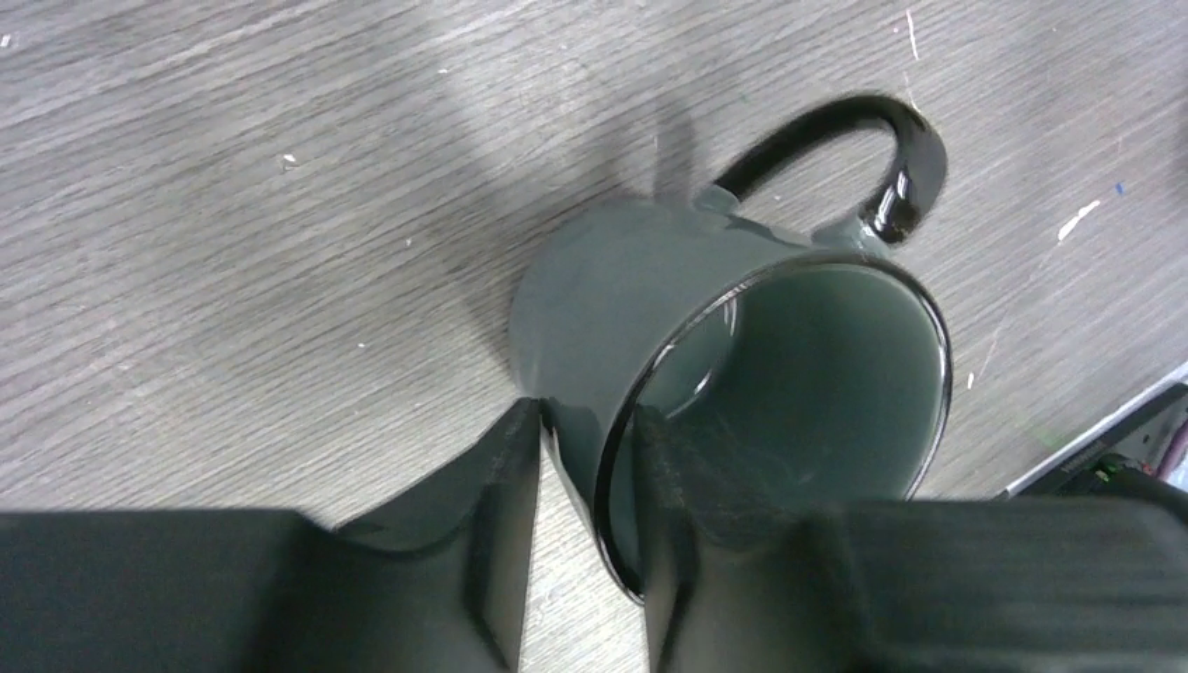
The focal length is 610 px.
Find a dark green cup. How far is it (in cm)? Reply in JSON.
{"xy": [744, 325], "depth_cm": 19.2}
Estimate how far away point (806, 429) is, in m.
0.171
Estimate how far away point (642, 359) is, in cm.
11.2
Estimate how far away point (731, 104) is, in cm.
19.1
